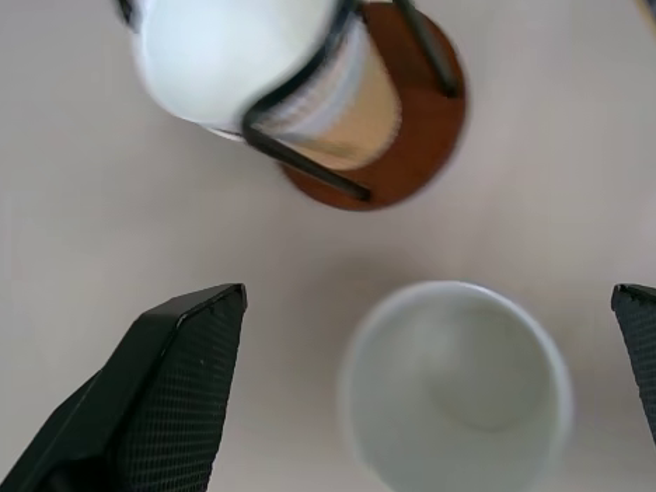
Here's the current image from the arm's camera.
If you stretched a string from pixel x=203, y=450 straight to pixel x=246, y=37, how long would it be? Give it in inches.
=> The distance is about 5.9 inches.
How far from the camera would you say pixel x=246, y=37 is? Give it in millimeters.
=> 192 millimeters or so.
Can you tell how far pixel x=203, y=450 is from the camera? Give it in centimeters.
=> Approximately 8.2 centimeters.
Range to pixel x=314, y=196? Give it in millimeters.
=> Roughly 283 millimeters.
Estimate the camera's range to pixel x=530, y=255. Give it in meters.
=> The depth is 0.247 meters.
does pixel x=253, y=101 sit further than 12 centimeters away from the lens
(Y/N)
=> Y
